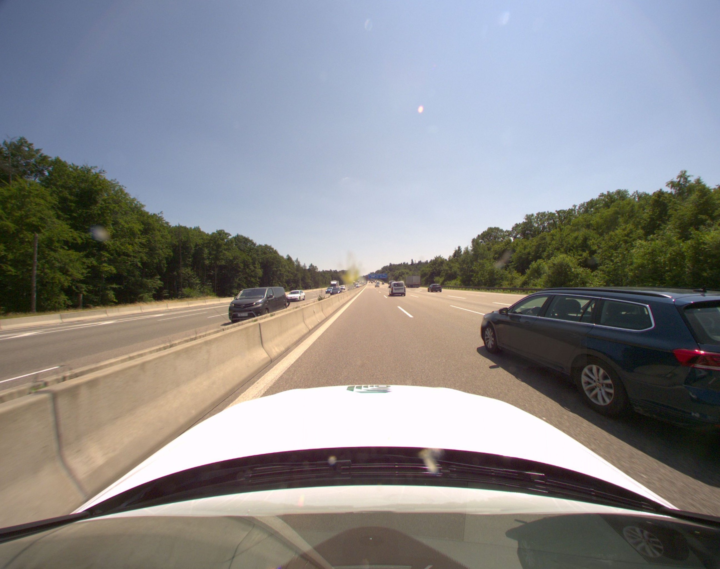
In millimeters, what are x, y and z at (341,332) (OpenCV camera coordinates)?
(-753, 1551, 8590)

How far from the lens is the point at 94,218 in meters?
46.2

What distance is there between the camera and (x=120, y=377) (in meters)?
2.40

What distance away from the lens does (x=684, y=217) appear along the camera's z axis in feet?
95.5

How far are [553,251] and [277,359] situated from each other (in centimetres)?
6071

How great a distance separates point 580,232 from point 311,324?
65.7m

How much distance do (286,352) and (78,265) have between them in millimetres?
55657

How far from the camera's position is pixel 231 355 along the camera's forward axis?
4.27 m

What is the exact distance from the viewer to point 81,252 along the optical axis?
46445 millimetres

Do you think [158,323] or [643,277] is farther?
[643,277]

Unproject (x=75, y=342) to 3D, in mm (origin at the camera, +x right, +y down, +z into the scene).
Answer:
(-12012, 2469, 11198)

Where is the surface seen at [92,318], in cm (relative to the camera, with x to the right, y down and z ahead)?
(-2571, 330, 2544)

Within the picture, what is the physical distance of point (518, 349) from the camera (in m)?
4.79

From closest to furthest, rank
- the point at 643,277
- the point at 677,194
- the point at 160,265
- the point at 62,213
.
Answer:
the point at 643,277
the point at 677,194
the point at 62,213
the point at 160,265

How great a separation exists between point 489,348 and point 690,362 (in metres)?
4.06

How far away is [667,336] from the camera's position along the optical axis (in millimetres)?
2464

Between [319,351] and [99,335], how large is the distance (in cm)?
1382

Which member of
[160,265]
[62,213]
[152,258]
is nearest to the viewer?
[62,213]

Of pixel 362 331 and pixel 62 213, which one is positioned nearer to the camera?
pixel 362 331

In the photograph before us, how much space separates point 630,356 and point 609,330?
433 millimetres

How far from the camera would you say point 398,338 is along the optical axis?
24.7 feet

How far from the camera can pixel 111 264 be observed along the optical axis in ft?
167

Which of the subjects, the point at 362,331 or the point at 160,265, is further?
the point at 160,265
